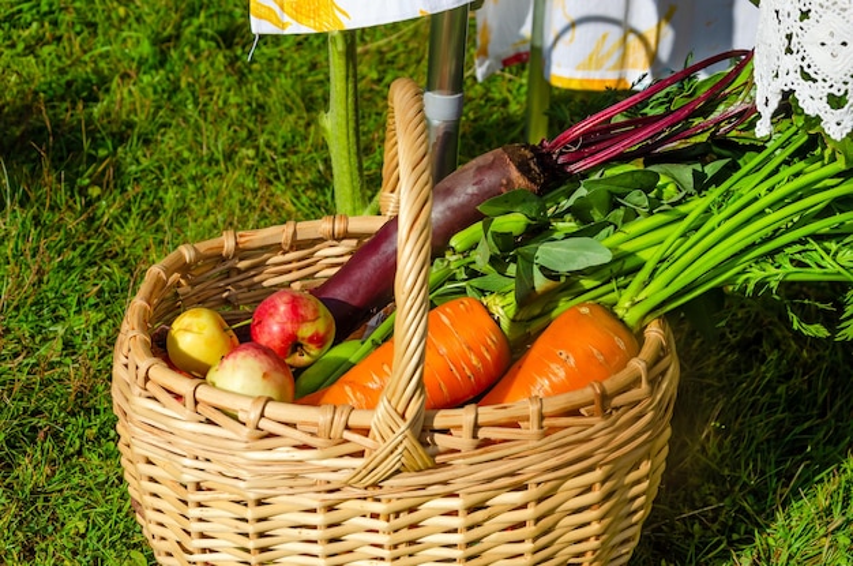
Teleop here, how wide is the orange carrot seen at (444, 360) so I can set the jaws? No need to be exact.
6 cm
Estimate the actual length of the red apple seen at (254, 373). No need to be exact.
6 cm
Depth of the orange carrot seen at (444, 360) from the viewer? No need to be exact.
115 cm
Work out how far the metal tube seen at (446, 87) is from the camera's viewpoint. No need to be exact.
139 cm
